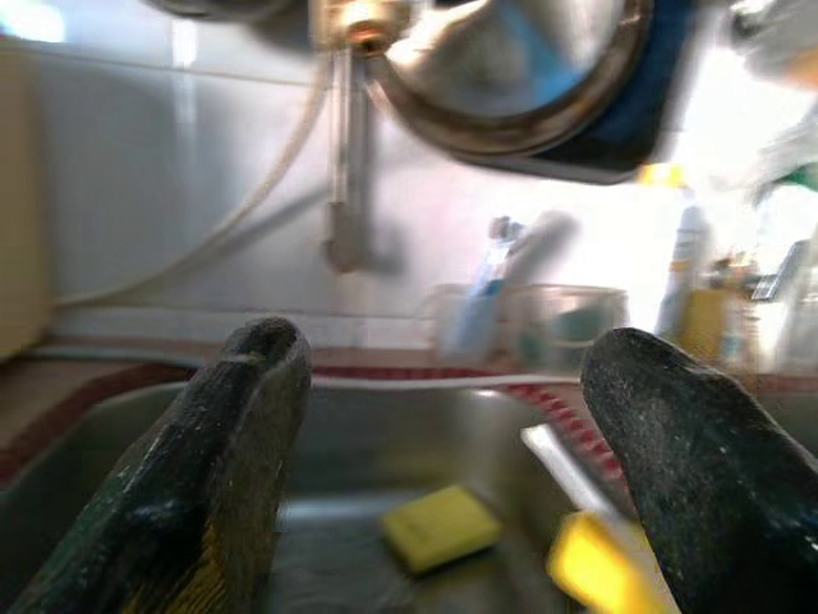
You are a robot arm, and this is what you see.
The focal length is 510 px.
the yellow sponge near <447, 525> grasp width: 70 mm
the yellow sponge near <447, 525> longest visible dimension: 102 mm
